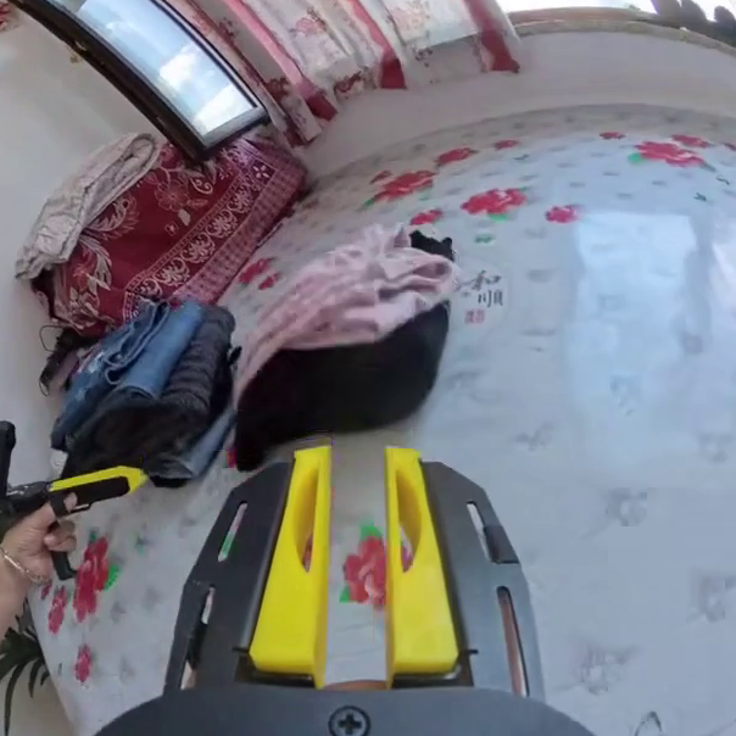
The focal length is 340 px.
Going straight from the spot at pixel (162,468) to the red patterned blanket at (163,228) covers 102.2cm.
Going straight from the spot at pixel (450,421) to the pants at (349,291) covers 20.5cm.
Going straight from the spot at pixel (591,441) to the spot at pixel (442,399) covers 20.1cm.
